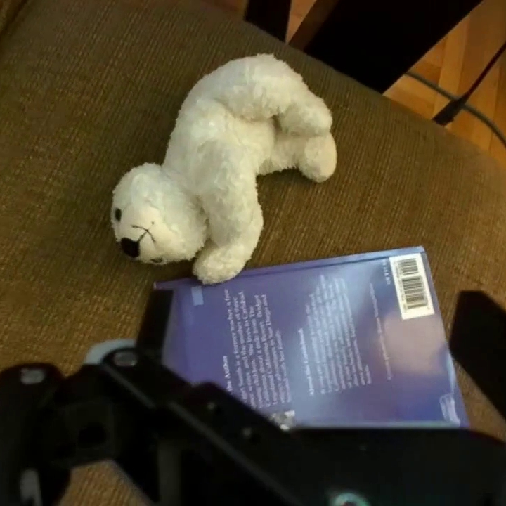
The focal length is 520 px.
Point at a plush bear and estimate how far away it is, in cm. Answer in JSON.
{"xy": [214, 157], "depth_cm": 32.7}
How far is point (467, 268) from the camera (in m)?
0.452
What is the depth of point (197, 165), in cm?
33.4
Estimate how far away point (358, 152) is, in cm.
44.5
